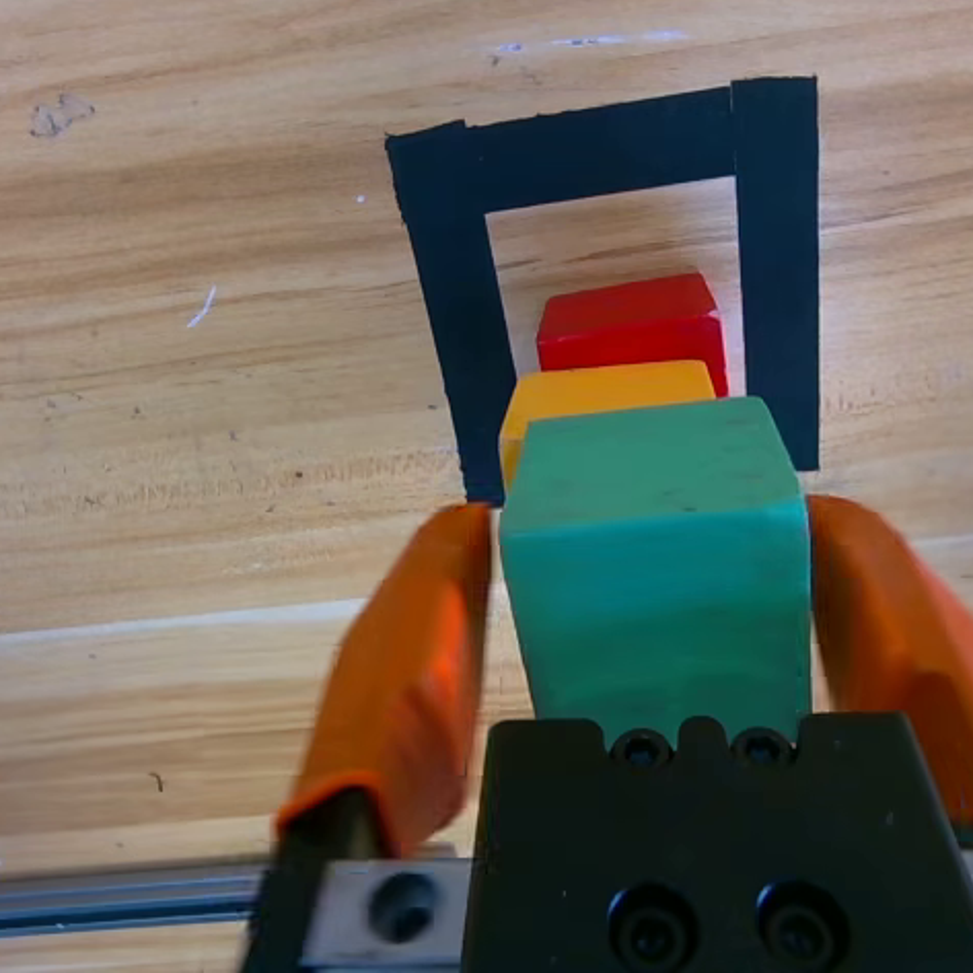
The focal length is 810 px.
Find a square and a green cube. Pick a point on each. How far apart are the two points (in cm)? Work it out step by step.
Square: at (764, 233), depth ≈ 20.2 cm
Green cube: at (651, 544), depth ≈ 10.5 cm
Difference in the image plane ≈ 7.9 cm
Depth difference = 20.2 - 10.5 = 9.7 cm
Distance = √(difference in the image plane² + depth difference²) = √(7.9² + 9.7²) = 12.5 cm
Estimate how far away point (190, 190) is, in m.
0.20
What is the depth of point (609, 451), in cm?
11.9
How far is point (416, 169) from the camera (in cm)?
19.6
